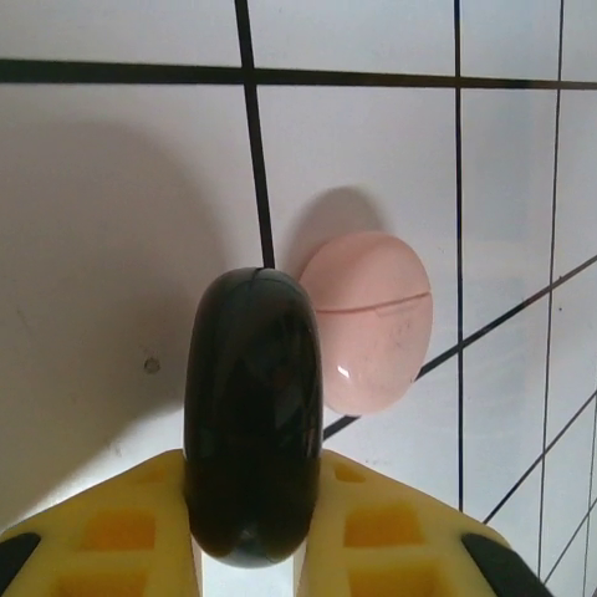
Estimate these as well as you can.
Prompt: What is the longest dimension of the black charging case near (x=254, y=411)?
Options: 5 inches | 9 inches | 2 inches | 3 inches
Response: 2 inches

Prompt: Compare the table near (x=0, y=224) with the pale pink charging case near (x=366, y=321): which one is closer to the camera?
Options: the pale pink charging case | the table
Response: the table

